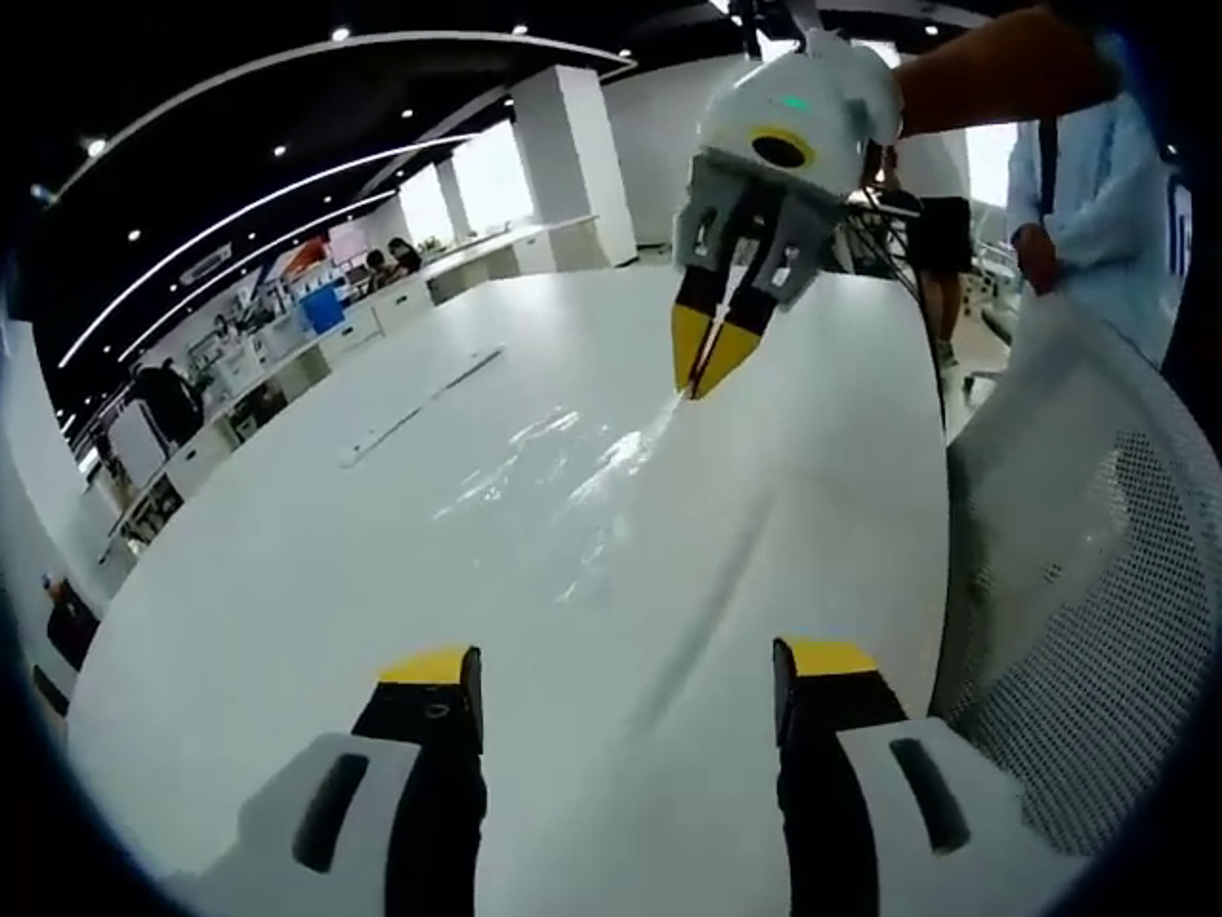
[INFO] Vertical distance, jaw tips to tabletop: 3.4 inches
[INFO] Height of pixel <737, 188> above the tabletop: 7.5 inches
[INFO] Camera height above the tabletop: 7.9 inches
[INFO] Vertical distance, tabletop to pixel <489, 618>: 0.0 inches
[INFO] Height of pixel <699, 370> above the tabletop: 3.8 inches
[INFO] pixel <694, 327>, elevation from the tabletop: 4.7 inches
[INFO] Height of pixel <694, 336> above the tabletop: 4.5 inches
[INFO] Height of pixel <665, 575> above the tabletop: 0.0 inches
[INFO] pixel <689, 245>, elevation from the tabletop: 6.3 inches
